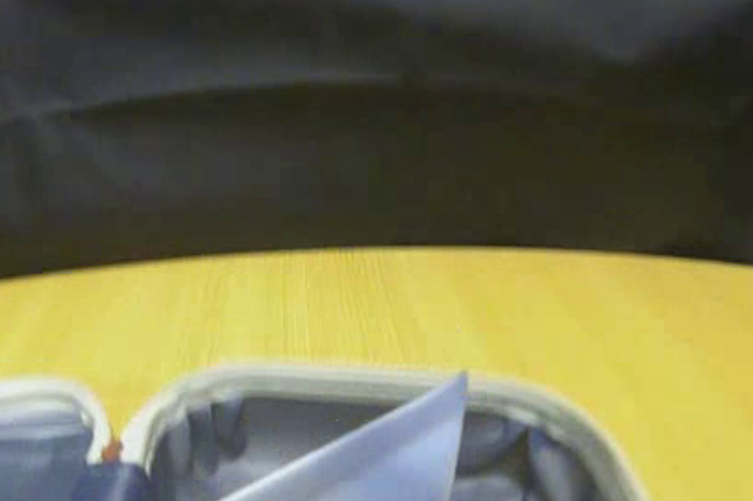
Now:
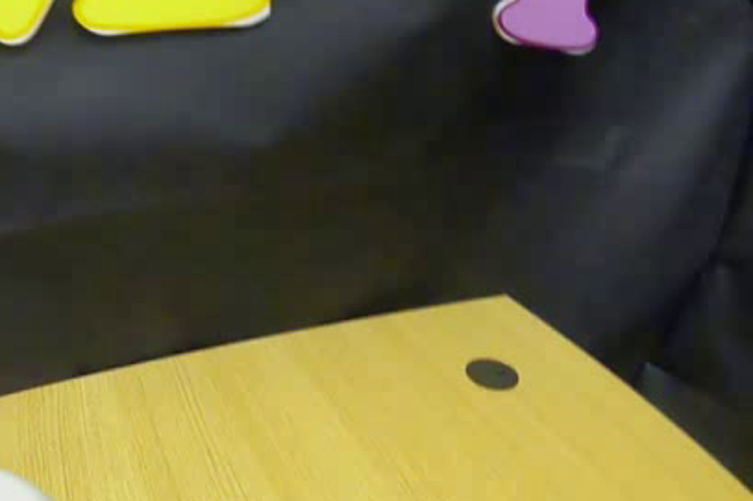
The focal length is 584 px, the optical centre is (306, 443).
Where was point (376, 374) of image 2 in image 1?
[693, 309]
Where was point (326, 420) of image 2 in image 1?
[655, 336]
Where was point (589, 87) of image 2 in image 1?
out of view
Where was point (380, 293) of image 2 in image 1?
[699, 235]
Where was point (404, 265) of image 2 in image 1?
[722, 213]
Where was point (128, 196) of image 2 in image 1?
[502, 79]
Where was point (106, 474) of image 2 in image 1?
[437, 340]
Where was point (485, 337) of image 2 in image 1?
out of view
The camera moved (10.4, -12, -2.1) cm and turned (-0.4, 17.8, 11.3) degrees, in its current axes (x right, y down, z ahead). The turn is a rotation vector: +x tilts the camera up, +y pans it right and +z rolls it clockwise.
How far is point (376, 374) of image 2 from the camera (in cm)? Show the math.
Same point in image 1: (693, 309)
Lens distortion: too large to triangulate
Depth ≈ 53.9 cm
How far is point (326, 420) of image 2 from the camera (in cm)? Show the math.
Same point in image 1: (655, 336)
Lens distortion: too large to triangulate
Depth ≈ 49.2 cm
